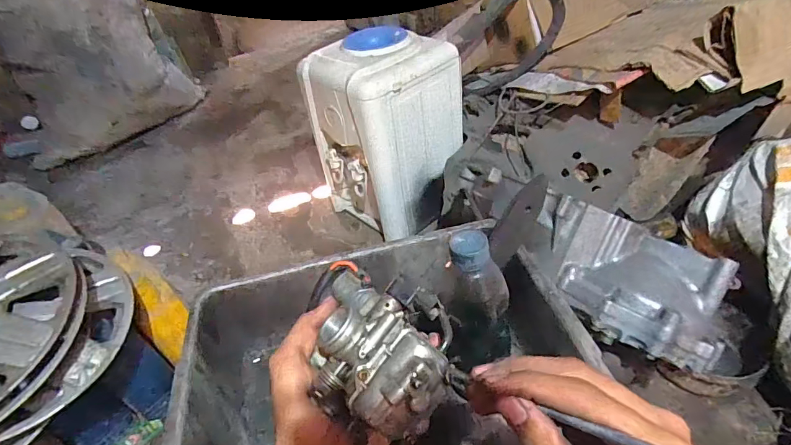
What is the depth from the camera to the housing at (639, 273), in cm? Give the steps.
Edges: (546, 197), (740, 370)
Physical size parallel to the image plane ≈ 38.2 cm
Size in the image = √((740 − 546)² + (370 − 197)²) = 260 px
Focal length ≈ 430 px
Distance from the camera = focal length × physical size ÷ size in the image = 430 × 38.2 ÷ 260 = 63.2 cm
